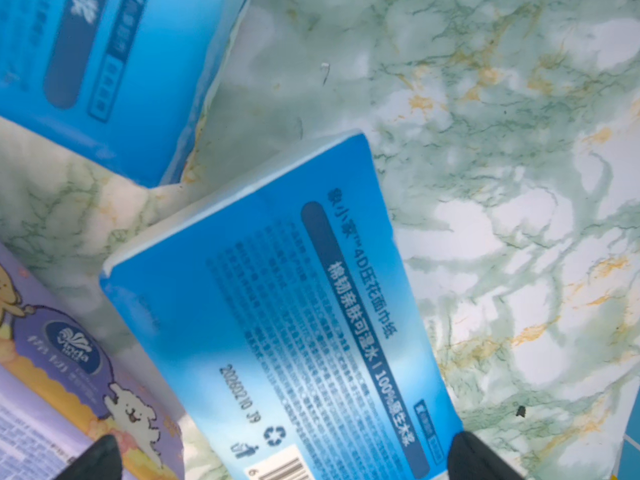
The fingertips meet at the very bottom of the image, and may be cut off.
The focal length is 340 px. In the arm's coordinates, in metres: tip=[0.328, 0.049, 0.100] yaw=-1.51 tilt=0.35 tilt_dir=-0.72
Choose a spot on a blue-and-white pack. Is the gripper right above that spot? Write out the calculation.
Blue-and-white pack: pixel (259, 293)
Going straight down, the gripper lands at: (266, 416)
Error right in the image ≈ -0.002 m
Error up in the image ≈ 0.039 m
Image right, in the arm's axes = (cos(yaw), sin(yaw)) = (cos(-1.51), sin(-1.51)) = (0.061, -0.998)
Image up, in the arm's axes = (-sin(yaw), cos(yaw)) = (0.998, 0.061)
Move = error right × image right + error up × image up = -0.002 × (0.061, -0.998) + 0.039 × (0.998, 0.061) = (0.039, 0.004) m
Target = tip + move = (0.328, 0.049) + (0.039, 0.004) = (0.367, 0.053) m
Distance to move = √(0.039² + 0.004²) = 0.039 m
Lined up (within 0.02 m)? 0.039 ≥ 0.02, so no
